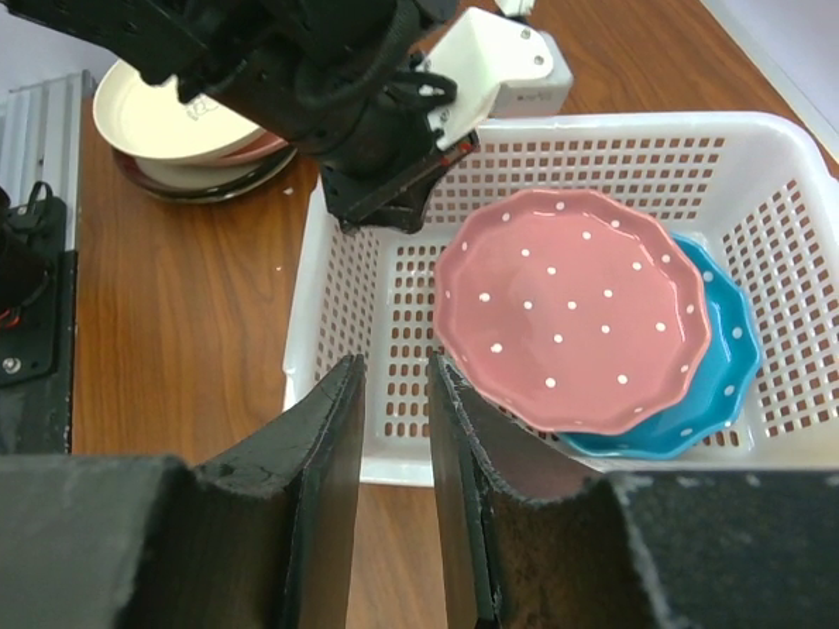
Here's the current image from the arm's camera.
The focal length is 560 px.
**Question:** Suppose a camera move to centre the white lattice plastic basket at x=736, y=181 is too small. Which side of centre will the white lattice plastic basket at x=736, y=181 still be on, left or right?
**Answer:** right

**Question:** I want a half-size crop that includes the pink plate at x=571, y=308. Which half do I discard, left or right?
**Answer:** left

